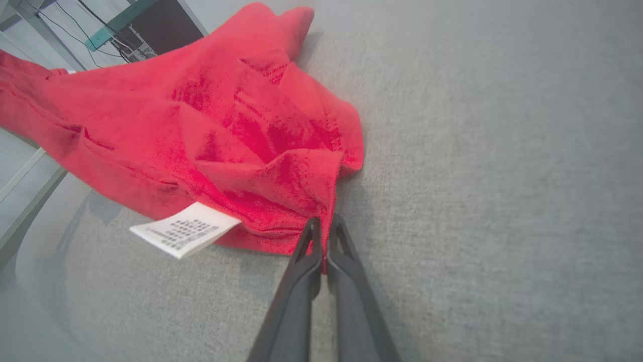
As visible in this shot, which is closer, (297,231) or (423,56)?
(297,231)

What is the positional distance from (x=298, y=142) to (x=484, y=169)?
8.0 centimetres

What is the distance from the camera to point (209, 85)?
0.514ft

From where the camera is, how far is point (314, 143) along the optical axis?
0.406ft

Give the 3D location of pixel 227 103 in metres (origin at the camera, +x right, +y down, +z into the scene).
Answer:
(-0.055, -0.058, 0.146)

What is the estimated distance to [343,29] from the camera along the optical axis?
21.1cm

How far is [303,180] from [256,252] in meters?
0.047

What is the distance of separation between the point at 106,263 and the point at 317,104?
206 mm

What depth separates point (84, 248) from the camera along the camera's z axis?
0.224m

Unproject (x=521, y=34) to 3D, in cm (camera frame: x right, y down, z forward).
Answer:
(10.2, -8.5, 12.1)

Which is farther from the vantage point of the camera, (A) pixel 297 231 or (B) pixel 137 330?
(B) pixel 137 330

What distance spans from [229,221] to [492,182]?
0.353 ft

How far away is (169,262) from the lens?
6.10 inches

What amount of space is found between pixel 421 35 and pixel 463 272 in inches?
5.89

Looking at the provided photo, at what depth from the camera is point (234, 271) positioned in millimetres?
126

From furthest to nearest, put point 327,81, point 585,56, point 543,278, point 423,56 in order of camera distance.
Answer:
point 327,81
point 423,56
point 585,56
point 543,278

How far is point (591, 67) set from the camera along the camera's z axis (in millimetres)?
95

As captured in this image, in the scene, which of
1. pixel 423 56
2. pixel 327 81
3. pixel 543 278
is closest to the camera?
pixel 543 278

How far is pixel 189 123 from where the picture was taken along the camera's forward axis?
13.1cm

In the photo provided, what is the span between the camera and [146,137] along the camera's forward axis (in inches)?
5.57

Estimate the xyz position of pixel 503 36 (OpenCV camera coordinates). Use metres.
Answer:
(0.095, -0.086, 0.125)

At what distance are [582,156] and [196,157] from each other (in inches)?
6.07

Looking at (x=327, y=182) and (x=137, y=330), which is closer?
(x=327, y=182)
